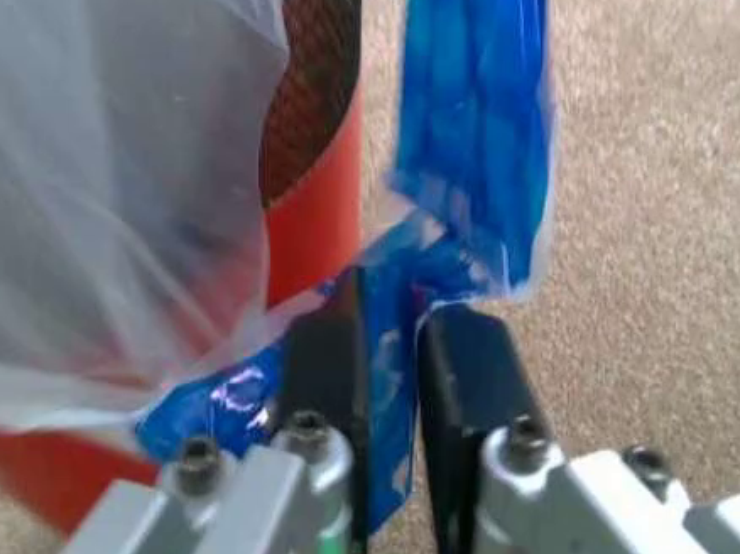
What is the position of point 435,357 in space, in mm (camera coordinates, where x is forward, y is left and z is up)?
(111, -13, -12)

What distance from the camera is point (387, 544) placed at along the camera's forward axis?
0.33m

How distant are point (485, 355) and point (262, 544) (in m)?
0.06

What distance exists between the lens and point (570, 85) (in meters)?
0.46

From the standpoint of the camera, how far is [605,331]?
35.7cm

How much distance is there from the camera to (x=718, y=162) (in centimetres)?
38.8

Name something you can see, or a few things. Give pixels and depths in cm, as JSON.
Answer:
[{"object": "blue-edged handle", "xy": [473, 100], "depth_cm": 11.8}]

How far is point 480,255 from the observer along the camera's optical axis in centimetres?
12.9

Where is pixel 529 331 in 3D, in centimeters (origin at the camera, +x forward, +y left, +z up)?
(37.1, -10.6, -2.8)

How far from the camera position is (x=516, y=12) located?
0.366 feet

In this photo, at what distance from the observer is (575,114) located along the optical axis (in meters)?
0.44

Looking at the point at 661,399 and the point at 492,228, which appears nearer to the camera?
the point at 492,228

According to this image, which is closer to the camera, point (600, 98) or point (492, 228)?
point (492, 228)

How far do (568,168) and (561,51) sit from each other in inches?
3.86

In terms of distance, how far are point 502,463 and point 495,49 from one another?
0.06 metres

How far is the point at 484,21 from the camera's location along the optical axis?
113 mm

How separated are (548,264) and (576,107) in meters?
0.12
